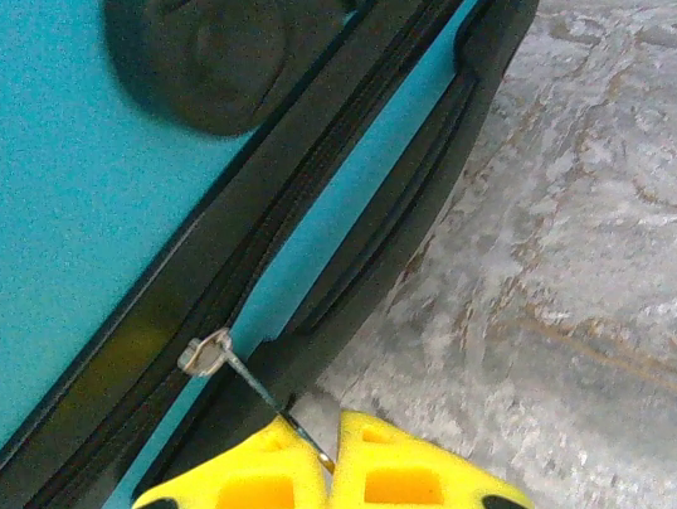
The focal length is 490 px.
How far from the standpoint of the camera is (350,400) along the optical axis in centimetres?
19.4

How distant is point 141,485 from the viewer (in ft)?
0.370

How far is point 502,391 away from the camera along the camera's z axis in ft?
0.596

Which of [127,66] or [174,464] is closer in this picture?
[127,66]

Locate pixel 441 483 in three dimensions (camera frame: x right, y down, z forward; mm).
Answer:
(14, 32, 68)

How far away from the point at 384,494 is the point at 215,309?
0.162ft

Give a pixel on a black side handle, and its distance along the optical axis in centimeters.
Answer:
(424,207), 14.6 centimeters

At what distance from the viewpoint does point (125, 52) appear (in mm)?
65

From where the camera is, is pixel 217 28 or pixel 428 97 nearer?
pixel 217 28

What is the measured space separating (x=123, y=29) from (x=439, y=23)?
0.093 m

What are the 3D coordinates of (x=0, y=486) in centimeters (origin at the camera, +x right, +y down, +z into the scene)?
(-5.7, 3.9, 8.0)

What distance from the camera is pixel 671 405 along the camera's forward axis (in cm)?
16.6

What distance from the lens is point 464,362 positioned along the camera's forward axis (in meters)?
0.190

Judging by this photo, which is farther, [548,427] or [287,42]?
[548,427]

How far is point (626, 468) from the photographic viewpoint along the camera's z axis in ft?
0.527

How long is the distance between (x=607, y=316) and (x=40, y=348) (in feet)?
0.602

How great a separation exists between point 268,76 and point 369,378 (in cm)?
14.1

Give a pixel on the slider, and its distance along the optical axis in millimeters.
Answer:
(204,353), 100 millimeters

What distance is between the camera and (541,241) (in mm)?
206
